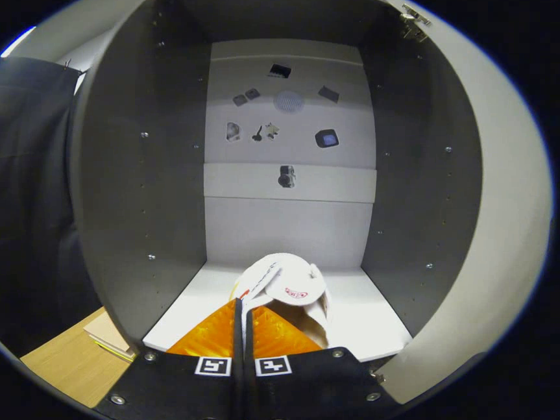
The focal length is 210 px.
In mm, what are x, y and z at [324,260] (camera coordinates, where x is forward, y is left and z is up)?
(424, -95, -118)

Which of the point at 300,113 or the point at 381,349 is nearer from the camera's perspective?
the point at 381,349

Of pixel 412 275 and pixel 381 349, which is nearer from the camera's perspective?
pixel 381 349

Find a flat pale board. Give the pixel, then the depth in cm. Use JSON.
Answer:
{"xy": [109, 333], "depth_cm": 29.0}

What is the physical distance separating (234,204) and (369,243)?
284 millimetres

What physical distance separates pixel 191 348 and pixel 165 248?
20.4 centimetres

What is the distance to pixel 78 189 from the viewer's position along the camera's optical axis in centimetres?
10.4

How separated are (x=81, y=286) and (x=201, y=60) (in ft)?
3.38

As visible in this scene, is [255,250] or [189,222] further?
[255,250]

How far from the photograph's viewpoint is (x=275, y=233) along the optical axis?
0.41m

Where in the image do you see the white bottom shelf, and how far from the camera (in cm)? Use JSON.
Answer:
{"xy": [368, 321], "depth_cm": 24.6}

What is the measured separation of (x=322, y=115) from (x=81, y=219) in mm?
416

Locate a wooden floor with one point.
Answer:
(76, 359)

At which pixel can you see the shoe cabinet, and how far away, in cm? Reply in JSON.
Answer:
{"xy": [148, 165], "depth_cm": 20.0}

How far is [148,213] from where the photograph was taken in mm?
205

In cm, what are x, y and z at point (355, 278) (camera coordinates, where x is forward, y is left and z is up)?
(37.8, -15.1, -15.0)

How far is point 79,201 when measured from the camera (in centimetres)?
10.6

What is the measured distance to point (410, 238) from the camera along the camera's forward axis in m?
0.26

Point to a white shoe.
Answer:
(287, 287)

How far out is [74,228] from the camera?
566mm

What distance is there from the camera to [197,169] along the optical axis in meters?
0.35

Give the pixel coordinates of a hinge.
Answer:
(411,21)

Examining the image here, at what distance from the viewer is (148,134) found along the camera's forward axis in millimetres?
190
